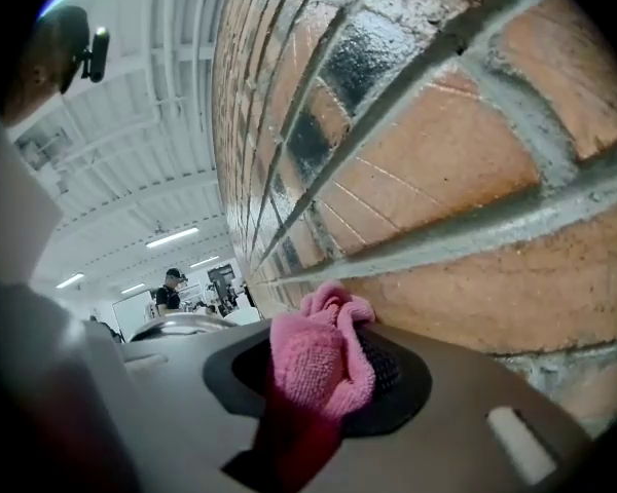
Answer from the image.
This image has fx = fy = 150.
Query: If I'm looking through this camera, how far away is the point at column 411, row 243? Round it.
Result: It's roughly 6 cm from the lens.
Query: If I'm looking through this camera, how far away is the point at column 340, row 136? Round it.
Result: It's roughly 7 cm from the lens.
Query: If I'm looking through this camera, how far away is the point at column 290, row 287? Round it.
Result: It's roughly 26 cm from the lens.
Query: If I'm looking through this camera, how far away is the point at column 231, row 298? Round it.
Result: It's roughly 380 cm from the lens.
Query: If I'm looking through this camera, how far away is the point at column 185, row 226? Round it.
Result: It's roughly 328 cm from the lens.
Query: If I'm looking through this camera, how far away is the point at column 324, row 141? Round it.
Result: It's roughly 8 cm from the lens.
